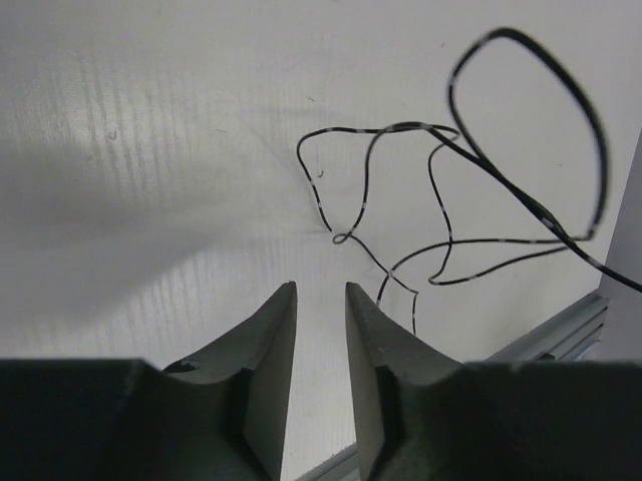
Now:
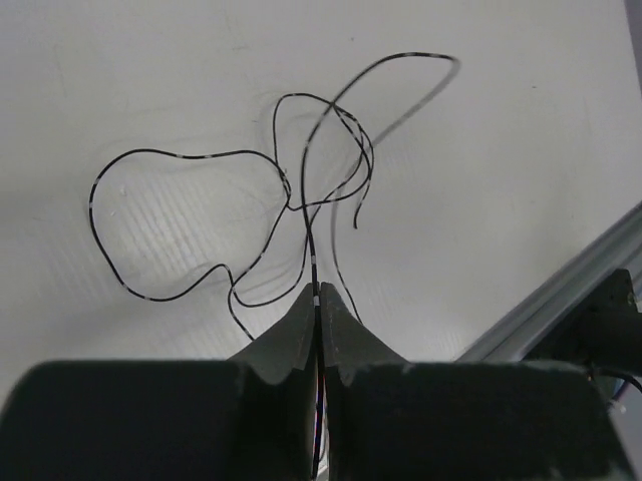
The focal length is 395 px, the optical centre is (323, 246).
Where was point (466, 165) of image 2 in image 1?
[483, 223]
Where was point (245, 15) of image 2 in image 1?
out of view
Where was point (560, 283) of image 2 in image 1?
[505, 356]
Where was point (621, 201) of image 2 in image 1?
[572, 293]
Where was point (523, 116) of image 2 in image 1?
[542, 190]
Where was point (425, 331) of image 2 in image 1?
hidden
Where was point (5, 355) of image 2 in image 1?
out of view
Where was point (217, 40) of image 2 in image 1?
out of view
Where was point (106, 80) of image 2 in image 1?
out of view
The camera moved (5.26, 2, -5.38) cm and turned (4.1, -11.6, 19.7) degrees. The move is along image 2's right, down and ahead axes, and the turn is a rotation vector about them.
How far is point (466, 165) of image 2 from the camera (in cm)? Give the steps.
In image 1: (483, 223)
Lens distortion: small
Corrected for the turn = (483, 223) rotated by (-4.1, 11.6, -19.7) degrees = (568, 177)
Disparity in x = 568 − 466 = 102 px
Pixels from centre = 568 − 323 = 245 px
Depth = (focal length × move right − pixels from centre × move ahead) / disparity = (395 × 5.26 − 245 × (-5.38)) / 102 = (2077.7 − (-1318.1)) / 102 = 3395.8 / 102 = 33.3 cm
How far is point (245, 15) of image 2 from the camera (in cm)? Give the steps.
In image 1: out of view, so can't triangulate
Estimated depth ≈ 23.5 cm
